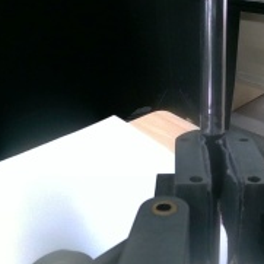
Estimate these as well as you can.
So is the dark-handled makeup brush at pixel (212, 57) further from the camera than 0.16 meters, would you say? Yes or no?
No.

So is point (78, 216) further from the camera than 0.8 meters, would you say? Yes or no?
No.

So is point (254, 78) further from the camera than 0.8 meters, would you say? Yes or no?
Yes.

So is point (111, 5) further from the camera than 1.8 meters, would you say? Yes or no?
No.

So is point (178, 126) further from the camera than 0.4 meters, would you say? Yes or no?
Yes.

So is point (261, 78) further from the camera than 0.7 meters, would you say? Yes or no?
Yes.

